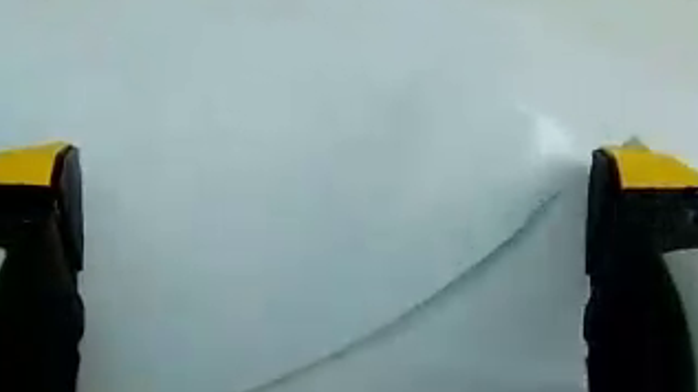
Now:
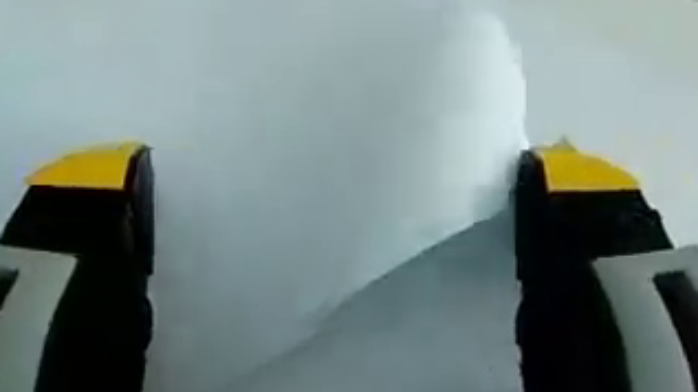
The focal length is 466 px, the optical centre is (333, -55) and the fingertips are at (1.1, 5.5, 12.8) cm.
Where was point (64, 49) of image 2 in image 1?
[33, 57]
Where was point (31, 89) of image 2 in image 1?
out of view
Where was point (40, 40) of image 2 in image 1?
[10, 48]
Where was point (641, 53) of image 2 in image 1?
[622, 50]
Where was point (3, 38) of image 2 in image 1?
out of view
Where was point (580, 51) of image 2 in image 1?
[558, 50]
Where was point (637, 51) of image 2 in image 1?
[617, 48]
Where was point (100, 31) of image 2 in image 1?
[68, 38]
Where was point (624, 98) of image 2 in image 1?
[603, 98]
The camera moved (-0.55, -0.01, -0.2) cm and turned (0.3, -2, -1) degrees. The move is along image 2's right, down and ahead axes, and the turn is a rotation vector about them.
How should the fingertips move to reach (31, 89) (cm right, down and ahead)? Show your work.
Same point in image 1: out of view, so can't triangulate
Estimated depth ≈ 14.2 cm
Right of the camera ≈ -11.3 cm
Down from the camera ≈ 5.4 cm
From the fingertips = (right, down, depth) - fingertips = (-11.3, 5.4, 14.2) - (1.1, 5.5, 12.8) = (-12.4, -0.1, 1.4) cm
Between the fingers? no
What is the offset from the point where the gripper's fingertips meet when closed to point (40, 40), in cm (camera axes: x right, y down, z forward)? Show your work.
Same point in image 1: (10, 48)
Lens distortion: too large to triangulate
Estimated depth ≈ 17.7 cm
Right of the camera ≈ -13.2 cm
Down from the camera ≈ 4.3 cm
From the fingertips = (right, down, depth) - fingertips = (-13.2, 4.3, 17.7) - (1.1, 5.5, 12.8) = (-14.3, -1.2, 4.9) cm
Between the fingers? no
